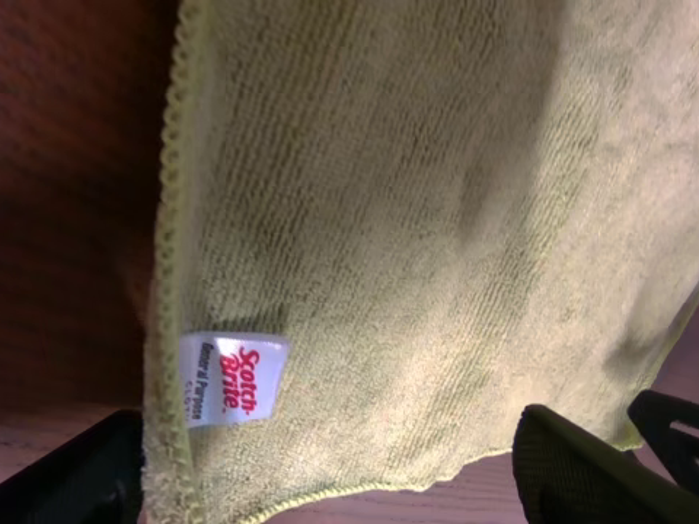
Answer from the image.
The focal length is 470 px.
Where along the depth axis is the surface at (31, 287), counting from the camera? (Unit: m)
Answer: around 0.079 m
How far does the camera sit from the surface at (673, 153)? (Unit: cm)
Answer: around 18.8 cm
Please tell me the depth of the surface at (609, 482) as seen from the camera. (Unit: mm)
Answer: around 65 mm
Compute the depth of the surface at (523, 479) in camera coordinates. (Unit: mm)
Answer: around 82 mm
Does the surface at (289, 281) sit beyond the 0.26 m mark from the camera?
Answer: no
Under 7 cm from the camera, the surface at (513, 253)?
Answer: no
